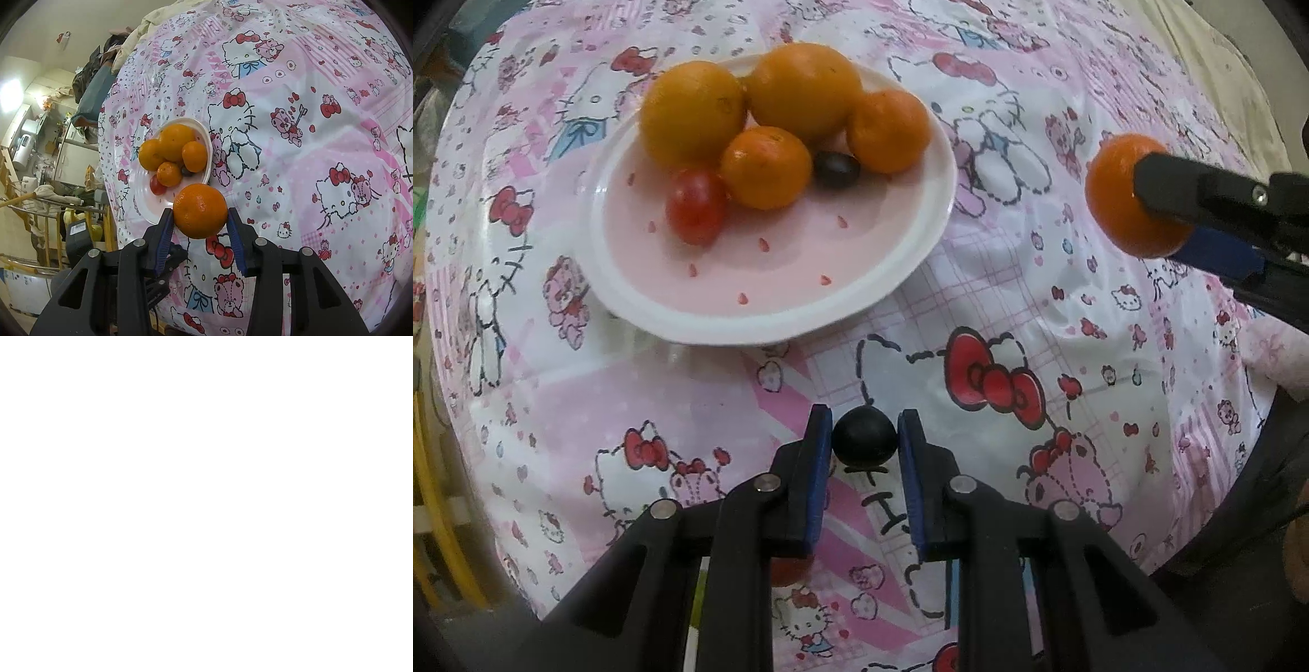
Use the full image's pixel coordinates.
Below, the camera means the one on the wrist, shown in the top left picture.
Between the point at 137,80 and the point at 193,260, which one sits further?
the point at 137,80

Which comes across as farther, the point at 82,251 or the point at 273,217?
the point at 273,217

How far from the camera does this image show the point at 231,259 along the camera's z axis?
176mm

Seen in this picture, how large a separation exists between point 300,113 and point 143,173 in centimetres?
31.1

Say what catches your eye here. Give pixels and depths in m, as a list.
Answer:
- orange [199,210]: 0.108 m

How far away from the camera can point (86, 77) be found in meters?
0.637

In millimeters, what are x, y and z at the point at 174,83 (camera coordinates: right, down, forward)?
(-61, -212, 337)

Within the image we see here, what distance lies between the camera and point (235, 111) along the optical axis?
0.211 meters

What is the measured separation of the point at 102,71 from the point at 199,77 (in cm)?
68.4

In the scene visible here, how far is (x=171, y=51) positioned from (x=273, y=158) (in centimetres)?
49.0

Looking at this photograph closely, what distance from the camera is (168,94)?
1.117ft

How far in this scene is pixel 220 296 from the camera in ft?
0.517

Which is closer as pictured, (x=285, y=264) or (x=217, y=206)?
(x=285, y=264)

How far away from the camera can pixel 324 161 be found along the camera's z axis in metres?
0.130

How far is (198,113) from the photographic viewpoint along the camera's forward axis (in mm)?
270

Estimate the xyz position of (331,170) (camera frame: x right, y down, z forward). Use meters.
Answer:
(0.133, -0.002, 0.121)

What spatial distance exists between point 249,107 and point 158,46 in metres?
0.501

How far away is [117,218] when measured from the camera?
376mm
